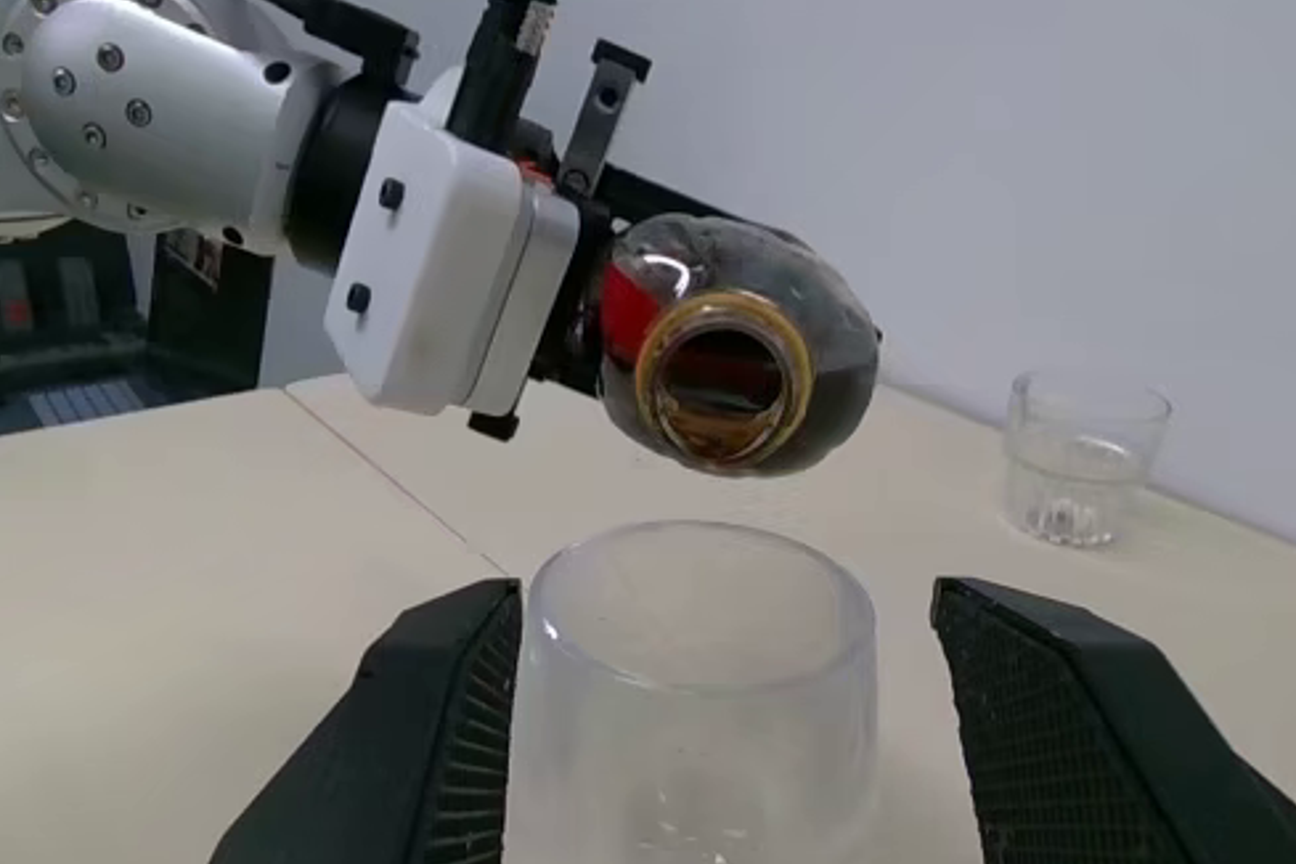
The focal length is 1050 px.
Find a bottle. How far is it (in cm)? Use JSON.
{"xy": [738, 345], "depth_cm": 19.3}
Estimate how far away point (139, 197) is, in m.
0.240
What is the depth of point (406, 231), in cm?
18.8
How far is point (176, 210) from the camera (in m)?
0.242
